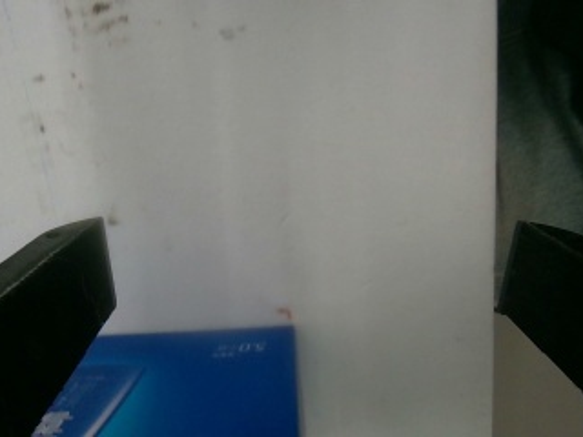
| the spot at column 217, row 323 camera range | 28.3 cm. |
| the spot at column 403, row 42 camera distance | 24.6 cm. |
| the spot at column 339, row 28 z-depth | 24.3 cm. |
| depth reading for the spot at column 345, row 126 | 25.6 cm. |
| straight-line distance the spot at column 217, row 323 to the spot at column 403, row 42 | 22.3 cm. |
